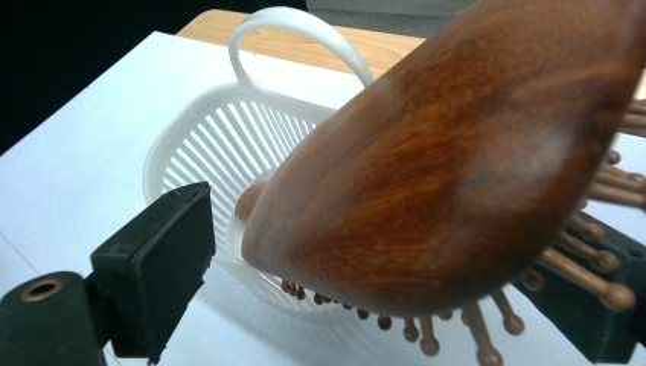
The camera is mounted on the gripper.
[request] How far off is the arched handle from whoever took this picture?
[reply] 133 mm
[request] Where in the image do you see the wooden hairbrush, and how far from the camera (in millimetres)?
[reply] (459, 170), 37 mm
